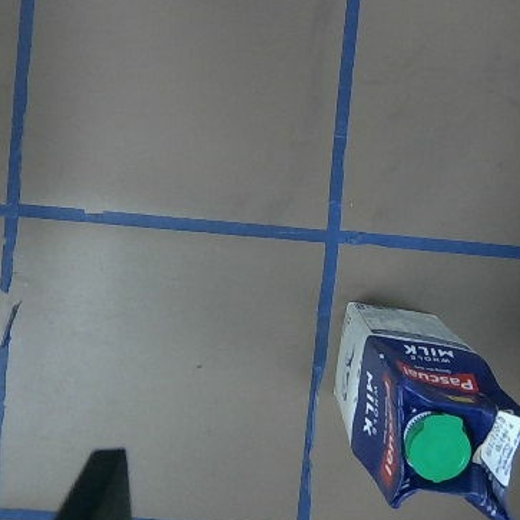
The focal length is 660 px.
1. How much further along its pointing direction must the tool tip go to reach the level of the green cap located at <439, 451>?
16.0 centimeters
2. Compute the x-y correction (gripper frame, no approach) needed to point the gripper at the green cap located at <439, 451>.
right by 6.6 centimeters, then down by 7.1 centimeters
